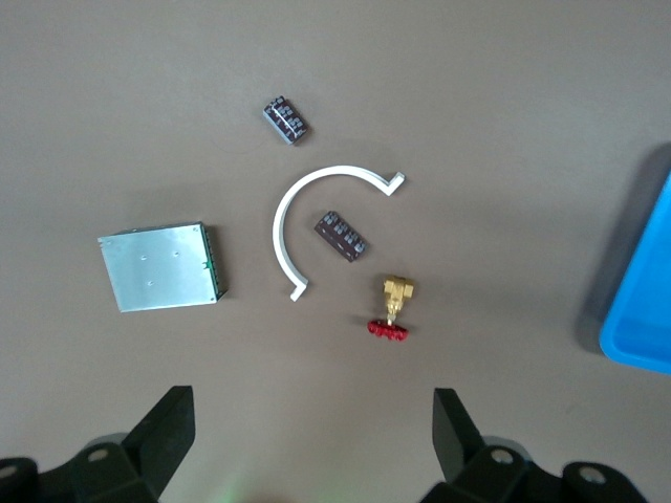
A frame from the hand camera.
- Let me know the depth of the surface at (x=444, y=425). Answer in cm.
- ~13.4 cm
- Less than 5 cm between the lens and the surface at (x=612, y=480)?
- No
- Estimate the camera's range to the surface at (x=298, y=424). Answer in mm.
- ~579 mm
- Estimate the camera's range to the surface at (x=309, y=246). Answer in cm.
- ~50.8 cm
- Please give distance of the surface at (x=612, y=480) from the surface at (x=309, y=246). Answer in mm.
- ~431 mm
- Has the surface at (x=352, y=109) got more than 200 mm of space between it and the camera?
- Yes
